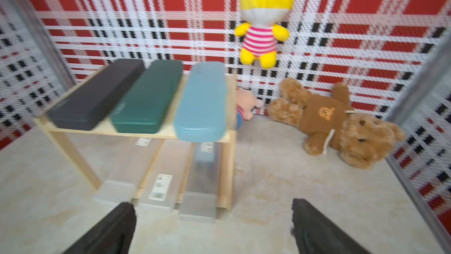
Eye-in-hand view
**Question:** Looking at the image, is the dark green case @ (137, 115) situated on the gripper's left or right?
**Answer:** left

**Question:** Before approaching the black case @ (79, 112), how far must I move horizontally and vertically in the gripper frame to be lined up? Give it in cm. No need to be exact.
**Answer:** 20 cm to the left, 2 cm down

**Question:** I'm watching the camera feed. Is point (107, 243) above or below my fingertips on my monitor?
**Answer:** below

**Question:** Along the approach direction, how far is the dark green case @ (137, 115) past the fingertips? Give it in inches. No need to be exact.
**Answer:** 6 in

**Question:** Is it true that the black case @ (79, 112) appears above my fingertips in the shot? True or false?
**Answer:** true

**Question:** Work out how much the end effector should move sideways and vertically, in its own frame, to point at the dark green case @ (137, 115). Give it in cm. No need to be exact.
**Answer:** 11 cm to the left, 2 cm down

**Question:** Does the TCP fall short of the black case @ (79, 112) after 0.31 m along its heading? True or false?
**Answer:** false

